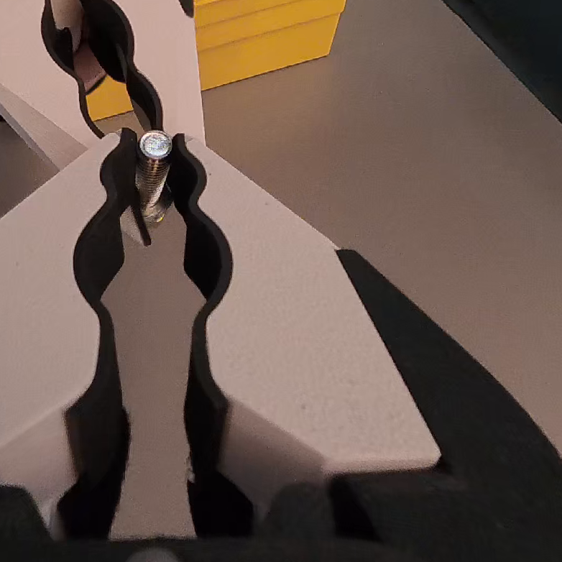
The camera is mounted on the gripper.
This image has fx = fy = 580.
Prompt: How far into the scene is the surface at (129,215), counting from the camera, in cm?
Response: 15.3 centimetres.

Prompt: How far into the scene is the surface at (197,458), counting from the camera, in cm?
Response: 35.1 centimetres.

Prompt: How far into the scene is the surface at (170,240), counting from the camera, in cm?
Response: 42.0 centimetres.

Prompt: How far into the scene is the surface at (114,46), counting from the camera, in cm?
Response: 18.2 centimetres.

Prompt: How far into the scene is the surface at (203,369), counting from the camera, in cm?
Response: 7.6 centimetres.

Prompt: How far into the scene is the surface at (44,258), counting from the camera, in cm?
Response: 8.6 centimetres.

